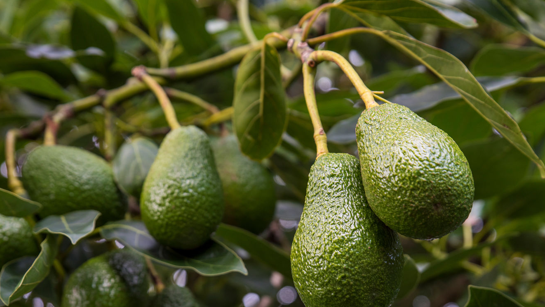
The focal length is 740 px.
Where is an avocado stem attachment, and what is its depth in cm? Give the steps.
Location: (314, 108)
Opposite edges: (305, 62), (322, 154)
Apparent span = sqrt((322 - 305)**2 + (154 - 62)**2) = 94 px
Physical span ~ 5.7 cm
Depth = focal length * physical span / apparent span = 740 * 5.7 / 94 = 44.9 cm
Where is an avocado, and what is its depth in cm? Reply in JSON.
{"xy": [344, 248], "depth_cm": 40.3}
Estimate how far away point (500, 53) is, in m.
0.669
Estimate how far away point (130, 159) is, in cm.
59.3
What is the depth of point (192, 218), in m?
0.517
